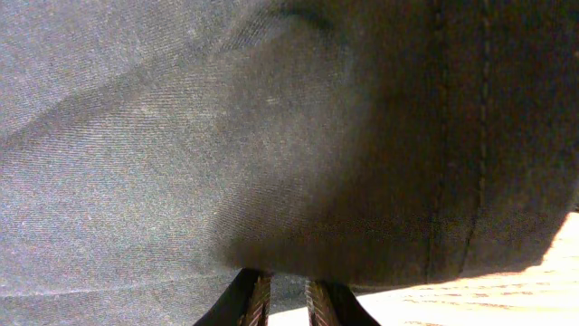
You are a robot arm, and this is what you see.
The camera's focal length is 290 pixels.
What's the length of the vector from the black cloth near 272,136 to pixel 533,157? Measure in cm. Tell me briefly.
Roughly 6.3 centimeters.
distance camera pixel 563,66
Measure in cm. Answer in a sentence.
The depth is 6.2 centimeters.
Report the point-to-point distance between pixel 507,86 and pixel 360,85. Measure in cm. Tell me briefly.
Around 3.2 centimeters.
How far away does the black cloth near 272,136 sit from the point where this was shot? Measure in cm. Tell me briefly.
Depth: 7.8 centimeters.
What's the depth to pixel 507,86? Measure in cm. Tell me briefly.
6.5 centimeters, roughly.
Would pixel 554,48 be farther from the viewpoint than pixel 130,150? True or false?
false
